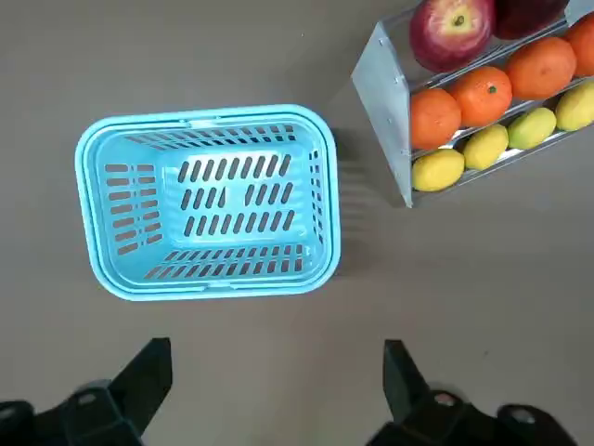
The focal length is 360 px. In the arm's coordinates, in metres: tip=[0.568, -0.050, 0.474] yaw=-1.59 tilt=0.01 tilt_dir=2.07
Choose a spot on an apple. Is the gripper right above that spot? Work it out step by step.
Apple: pixel (450, 30)
Going straight down, the gripper lands at: (301, 221)
Offset right in the picture ~ 0.146 m
Offset up in the picture ~ 0.211 m
Picture right, in the arm's axes = (cos(yaw), sin(yaw)) = (cos(-1.59), sin(-1.59)) = (-0.019, -1.000)
Picture up, in the arm's axes = (-sin(yaw), cos(yaw)) = (1.000, -0.019)
Move = offset right * picture right + offset up * picture up = 0.146 * (-0.019, -1.000) + 0.211 * (1.000, -0.019) = (0.208, -0.150) m
Goal = tip + move = (0.568, -0.050) + (0.208, -0.150) = (0.776, -0.200) m
Distance to move = sqrt(0.208**2 + (-0.150)**2) = 0.256 m
Lined up (within 0.02 m)? 0.256 >= 0.02, so no
